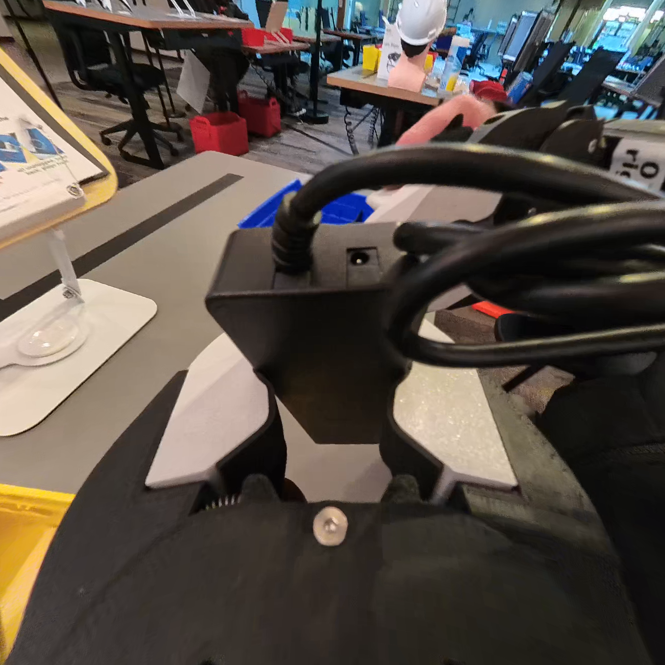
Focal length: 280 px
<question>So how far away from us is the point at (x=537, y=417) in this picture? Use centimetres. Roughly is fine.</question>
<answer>36 cm</answer>
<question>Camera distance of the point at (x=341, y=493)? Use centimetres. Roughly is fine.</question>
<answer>29 cm</answer>
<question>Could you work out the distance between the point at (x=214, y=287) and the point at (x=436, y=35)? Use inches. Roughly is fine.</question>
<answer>74 in</answer>
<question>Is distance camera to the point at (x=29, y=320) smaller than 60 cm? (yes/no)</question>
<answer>yes</answer>
